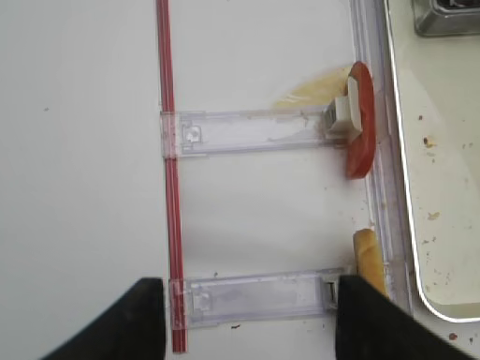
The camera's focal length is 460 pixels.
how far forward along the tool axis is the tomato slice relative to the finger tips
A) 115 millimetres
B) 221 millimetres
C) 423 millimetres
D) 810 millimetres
B) 221 millimetres
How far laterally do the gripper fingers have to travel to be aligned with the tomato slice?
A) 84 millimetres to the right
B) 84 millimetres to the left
A) 84 millimetres to the right
